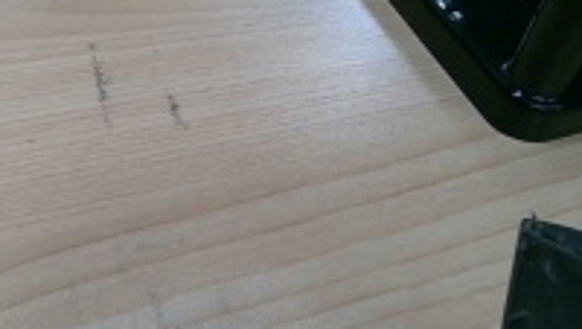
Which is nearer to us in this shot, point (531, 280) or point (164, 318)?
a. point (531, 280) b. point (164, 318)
a
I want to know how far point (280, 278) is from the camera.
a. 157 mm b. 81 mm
a
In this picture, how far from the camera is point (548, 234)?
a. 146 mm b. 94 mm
b
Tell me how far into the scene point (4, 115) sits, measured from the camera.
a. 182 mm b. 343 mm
a
